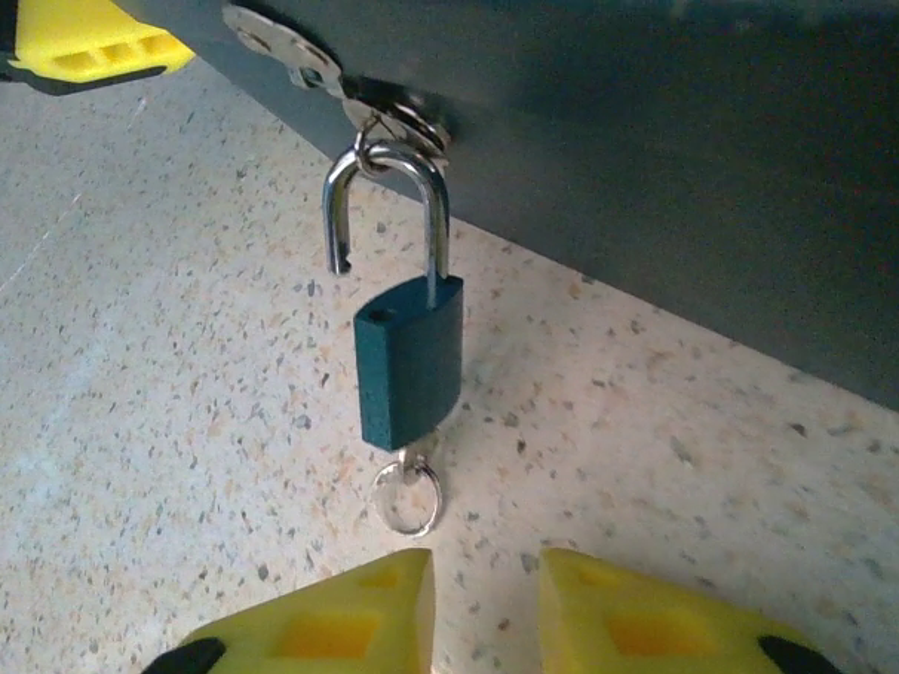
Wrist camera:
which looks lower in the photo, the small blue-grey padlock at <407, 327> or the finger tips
the finger tips
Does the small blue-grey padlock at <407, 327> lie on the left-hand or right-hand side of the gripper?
left
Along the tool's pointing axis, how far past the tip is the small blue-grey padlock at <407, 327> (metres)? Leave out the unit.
0.016
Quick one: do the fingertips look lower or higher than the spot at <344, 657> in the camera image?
higher
